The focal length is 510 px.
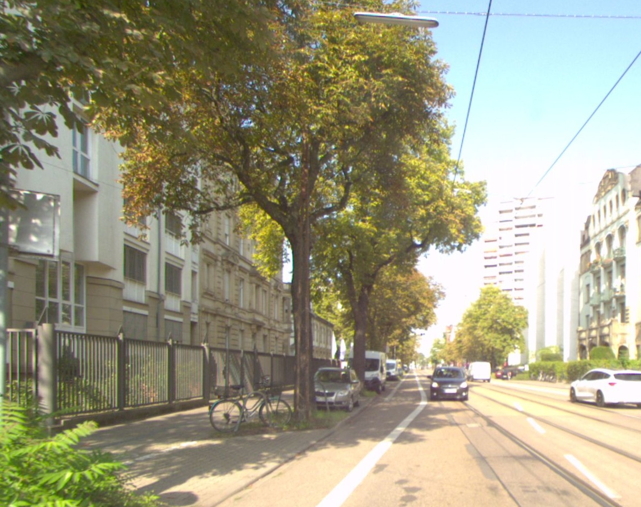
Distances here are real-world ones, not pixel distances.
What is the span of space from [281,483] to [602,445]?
613cm

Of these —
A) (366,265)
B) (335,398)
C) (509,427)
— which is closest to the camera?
(509,427)

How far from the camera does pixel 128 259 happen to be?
87.3ft

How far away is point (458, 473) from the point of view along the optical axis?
22.3ft

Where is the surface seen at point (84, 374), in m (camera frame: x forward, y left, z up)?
(12.25, 4.84, -2.68)

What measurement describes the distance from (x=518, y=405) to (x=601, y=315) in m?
33.9

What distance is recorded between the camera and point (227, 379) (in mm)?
20044

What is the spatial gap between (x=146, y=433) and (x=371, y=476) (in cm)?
652

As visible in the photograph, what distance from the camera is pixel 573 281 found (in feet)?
196

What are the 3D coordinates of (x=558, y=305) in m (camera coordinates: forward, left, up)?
(66.66, -33.33, -6.32)

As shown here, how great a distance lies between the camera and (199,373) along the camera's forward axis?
58.4 feet

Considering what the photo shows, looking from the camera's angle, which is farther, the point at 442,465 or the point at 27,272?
the point at 442,465

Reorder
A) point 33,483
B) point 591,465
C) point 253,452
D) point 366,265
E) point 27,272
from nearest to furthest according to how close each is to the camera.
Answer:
point 33,483
point 27,272
point 591,465
point 253,452
point 366,265

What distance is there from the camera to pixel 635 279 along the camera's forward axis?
38850 millimetres

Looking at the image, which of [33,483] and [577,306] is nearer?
[33,483]

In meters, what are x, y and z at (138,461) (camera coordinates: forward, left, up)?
(8.91, 2.93, -3.45)

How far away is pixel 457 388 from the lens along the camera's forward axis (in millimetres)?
20278

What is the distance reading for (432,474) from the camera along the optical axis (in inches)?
272

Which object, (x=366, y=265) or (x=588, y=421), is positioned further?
(x=366, y=265)

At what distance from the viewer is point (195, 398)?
17.3m

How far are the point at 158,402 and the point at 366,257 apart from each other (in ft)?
34.6

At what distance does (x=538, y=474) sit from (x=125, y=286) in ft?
74.8

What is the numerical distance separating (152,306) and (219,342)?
26.8ft
